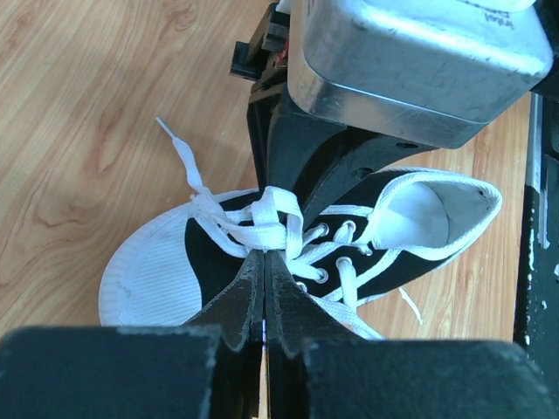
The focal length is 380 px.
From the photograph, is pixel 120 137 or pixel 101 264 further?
pixel 120 137

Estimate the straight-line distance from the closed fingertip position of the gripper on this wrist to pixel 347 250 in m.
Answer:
0.07

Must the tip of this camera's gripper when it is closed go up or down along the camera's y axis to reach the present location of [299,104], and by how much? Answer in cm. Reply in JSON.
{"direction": "up", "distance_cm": 4.0}

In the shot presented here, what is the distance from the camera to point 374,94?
0.227ft

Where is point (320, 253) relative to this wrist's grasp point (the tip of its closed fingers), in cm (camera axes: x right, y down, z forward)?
(2.8, 0.5, 5.2)

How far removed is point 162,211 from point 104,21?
0.467 ft

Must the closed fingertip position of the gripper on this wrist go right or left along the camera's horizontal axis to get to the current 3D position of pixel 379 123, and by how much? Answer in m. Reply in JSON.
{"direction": "right", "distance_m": 0.026}

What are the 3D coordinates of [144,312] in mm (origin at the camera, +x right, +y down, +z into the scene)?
(-67, 51, 186)

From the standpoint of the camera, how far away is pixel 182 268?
0.20 m

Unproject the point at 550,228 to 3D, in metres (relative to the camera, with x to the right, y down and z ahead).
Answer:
(0.277, 0.019, 0.390)

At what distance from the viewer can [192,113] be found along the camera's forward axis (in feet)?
0.88

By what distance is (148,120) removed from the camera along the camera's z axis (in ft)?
0.83

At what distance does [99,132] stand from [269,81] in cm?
14.1

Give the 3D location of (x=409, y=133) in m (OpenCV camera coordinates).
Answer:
(0.027, -0.016, 0.078)

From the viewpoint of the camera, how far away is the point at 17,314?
198 mm

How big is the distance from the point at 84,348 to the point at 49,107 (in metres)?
0.25

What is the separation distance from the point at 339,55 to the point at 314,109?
1.4 cm

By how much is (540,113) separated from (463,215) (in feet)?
0.88

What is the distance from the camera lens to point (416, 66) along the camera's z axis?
0.06 metres

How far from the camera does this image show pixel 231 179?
0.873 ft

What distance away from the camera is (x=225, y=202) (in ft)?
0.72

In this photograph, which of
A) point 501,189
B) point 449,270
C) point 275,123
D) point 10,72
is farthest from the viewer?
point 501,189

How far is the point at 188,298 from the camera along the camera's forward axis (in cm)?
19.6

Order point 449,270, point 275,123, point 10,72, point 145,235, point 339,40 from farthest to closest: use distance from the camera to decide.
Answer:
1. point 449,270
2. point 10,72
3. point 145,235
4. point 275,123
5. point 339,40

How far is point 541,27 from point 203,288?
0.18 meters

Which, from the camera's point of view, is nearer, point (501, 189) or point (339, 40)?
point (339, 40)
